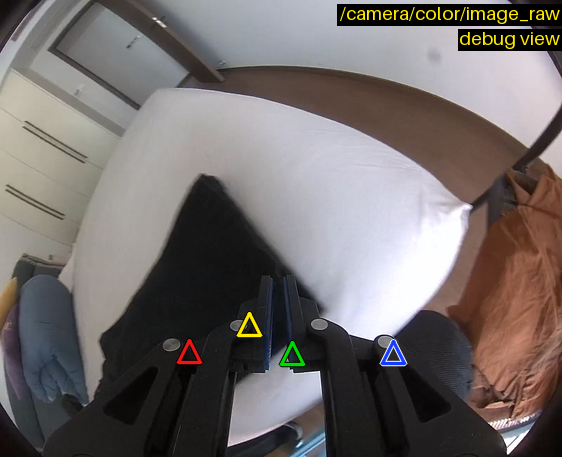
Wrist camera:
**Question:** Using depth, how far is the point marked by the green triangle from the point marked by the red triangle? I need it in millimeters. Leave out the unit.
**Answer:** 39

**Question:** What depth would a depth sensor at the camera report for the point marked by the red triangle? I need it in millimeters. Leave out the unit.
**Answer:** 70

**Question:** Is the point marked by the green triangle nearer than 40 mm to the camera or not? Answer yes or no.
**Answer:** No

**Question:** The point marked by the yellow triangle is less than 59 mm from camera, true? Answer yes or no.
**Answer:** No

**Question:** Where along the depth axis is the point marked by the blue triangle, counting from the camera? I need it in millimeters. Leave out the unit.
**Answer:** 62

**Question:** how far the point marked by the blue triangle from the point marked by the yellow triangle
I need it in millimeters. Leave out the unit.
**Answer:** 57

